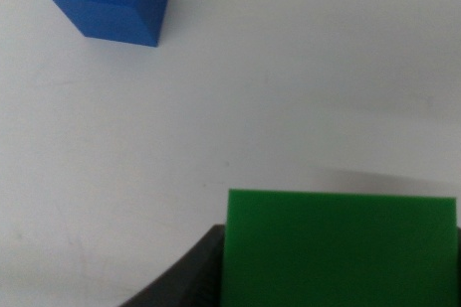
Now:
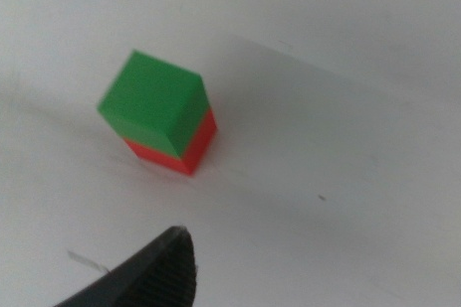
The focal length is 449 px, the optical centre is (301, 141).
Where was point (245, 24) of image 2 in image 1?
[351, 71]
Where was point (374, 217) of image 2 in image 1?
out of view
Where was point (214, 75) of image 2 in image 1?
[339, 162]
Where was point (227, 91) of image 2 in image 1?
[367, 183]
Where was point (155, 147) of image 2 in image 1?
out of view
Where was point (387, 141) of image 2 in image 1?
out of view
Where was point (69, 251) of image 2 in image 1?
out of view
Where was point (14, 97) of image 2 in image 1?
[72, 285]
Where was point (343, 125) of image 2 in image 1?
out of view
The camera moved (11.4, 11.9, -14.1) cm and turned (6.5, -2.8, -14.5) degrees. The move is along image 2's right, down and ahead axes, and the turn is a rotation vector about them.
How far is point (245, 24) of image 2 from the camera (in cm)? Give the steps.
In image 1: (351, 71)
Lens distortion: small
Without the rotation = (351, 71) rotated by (-6.5, 2.8, 14.5) degrees = (382, 139)
Disparity in x = 382 - 245 = 137 px
Pixels from centre = 382 - 301 = 81 px
Depth = (focal length * move right - pixels from centre * move ahead) / disparity = (449 * 11.4 - 81 * (-14.1)) / 137 = (5118.6 - (-1142.1)) / 137 = 6260.7 / 137 = 45.7 cm
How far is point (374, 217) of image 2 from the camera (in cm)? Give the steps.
In image 1: out of view, so can't triangulate
Depth by eye ~ 38.9 cm
